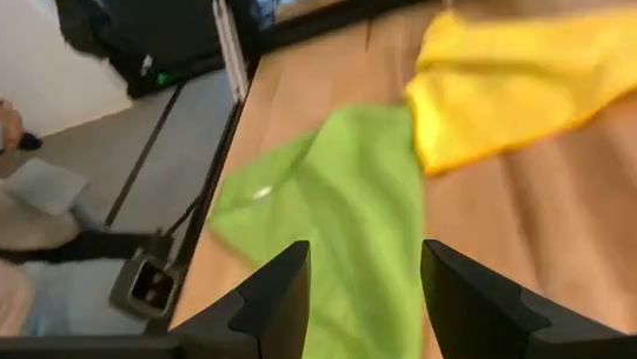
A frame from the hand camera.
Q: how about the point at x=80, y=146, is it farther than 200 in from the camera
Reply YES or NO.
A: NO
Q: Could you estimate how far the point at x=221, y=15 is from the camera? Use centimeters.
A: 61.3 cm
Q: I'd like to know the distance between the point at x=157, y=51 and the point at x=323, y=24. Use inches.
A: 12.9 in
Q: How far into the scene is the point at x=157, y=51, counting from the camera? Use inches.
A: 28.8 in
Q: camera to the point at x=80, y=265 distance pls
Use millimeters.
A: 720 mm
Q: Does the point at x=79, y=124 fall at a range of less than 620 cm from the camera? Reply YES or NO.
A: YES
